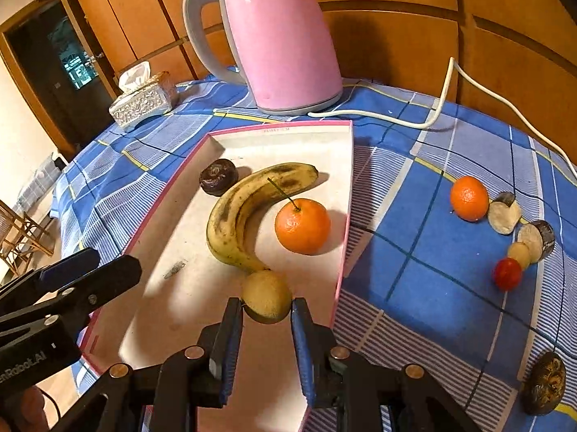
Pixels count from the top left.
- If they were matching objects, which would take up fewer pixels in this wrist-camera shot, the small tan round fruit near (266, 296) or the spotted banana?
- The spotted banana
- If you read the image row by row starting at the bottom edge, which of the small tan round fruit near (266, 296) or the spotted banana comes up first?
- The small tan round fruit
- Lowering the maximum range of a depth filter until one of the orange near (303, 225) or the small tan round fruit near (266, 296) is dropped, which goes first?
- The orange
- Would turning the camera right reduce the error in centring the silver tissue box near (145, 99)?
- No
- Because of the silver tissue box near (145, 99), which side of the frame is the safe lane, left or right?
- Right
